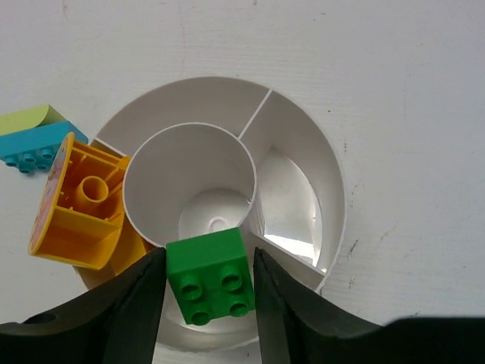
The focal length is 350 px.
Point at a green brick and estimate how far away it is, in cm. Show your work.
Pixel: (209, 276)
Opposite edges: (200, 235), (218, 317)
Span in pixels = sqrt((218 - 200)^2 + (317 - 235)^2) = 84 px
True span ≈ 3.6 cm
Distance from the camera = focal length * true span / span in pixels = 350 * 3.6 / 84 = 15.0 cm
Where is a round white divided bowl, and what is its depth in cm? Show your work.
Pixel: (238, 115)
Opposite edges: (98, 133), (345, 204)
Span in pixels = sqrt((345 - 98)^2 + (204 - 133)^2) = 257 px
True span ≈ 13.9 cm
Distance from the camera = focal length * true span / span in pixels = 350 * 13.9 / 257 = 18.9 cm
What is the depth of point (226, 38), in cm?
31.5
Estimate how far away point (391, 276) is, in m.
0.247
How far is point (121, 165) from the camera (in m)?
0.174
